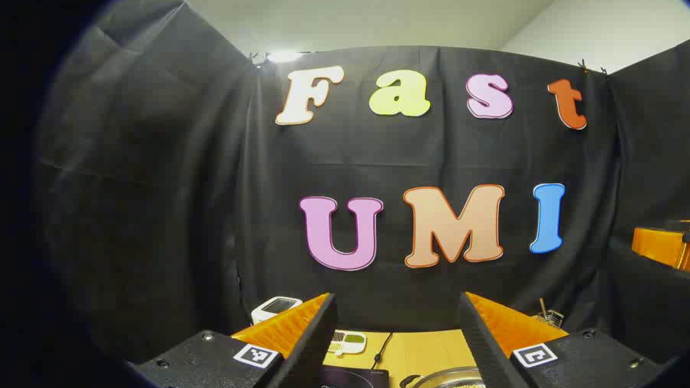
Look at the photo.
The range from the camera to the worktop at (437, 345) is 630 millimetres.
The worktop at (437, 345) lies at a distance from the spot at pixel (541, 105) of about 1082 millimetres.
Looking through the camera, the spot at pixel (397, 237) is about 777 millimetres away.
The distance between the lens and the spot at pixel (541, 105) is 658 millimetres.
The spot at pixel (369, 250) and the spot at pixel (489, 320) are 721 millimetres apart.
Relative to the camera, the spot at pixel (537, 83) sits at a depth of 664 millimetres.
